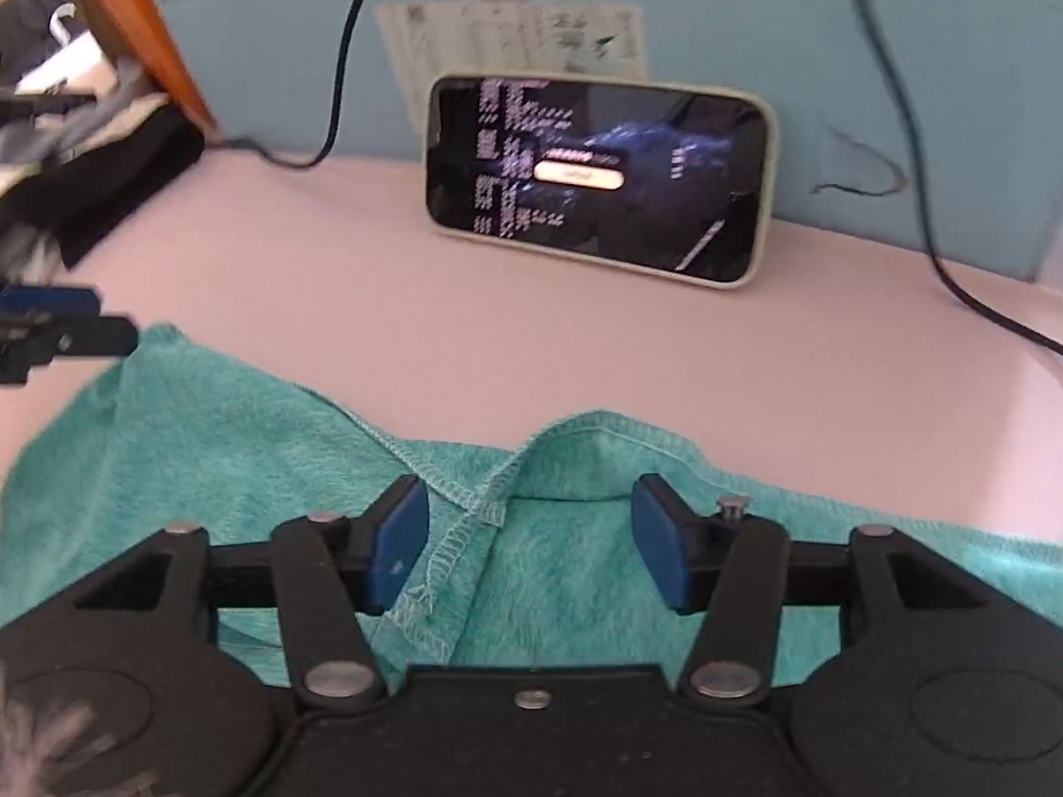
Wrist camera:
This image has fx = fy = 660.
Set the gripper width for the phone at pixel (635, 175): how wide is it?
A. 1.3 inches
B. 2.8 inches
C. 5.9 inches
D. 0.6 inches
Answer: B
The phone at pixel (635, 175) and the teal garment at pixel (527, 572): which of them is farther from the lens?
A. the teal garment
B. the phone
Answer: B
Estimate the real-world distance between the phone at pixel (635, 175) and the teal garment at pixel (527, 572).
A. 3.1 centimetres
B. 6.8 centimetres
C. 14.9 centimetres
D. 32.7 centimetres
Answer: C
